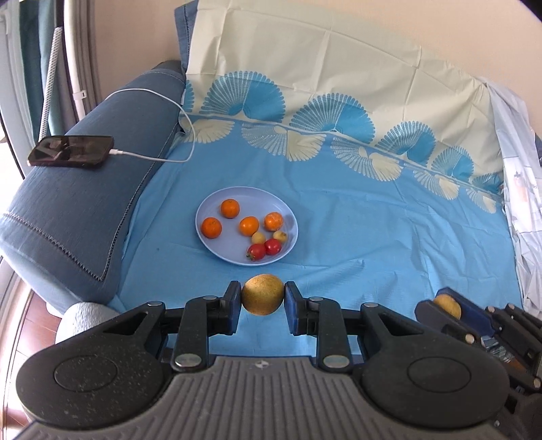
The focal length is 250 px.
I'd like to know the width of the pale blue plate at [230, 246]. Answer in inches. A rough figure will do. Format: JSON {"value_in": 8}
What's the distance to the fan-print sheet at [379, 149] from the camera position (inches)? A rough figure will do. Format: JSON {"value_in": 29}
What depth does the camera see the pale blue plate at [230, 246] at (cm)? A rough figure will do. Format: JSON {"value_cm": 45}
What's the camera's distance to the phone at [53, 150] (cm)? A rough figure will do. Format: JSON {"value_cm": 30}
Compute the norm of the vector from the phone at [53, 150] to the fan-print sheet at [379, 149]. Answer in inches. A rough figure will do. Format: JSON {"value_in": 34}
